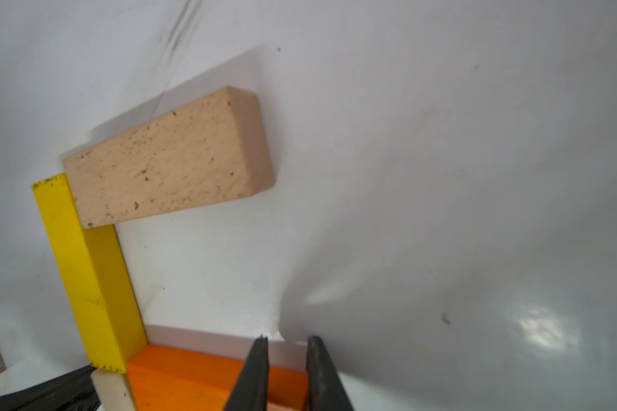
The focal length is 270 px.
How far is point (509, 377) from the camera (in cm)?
7.4
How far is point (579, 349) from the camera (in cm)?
6.6
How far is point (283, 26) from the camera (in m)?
0.077
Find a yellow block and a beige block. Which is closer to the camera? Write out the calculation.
Yellow block: pixel (86, 250), depth ≈ 11.7 cm
Beige block: pixel (189, 160), depth ≈ 8.4 cm
Depths: 8.4 < 11.7
Answer: beige block
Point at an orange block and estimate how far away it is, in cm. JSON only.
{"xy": [181, 382], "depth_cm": 10.8}
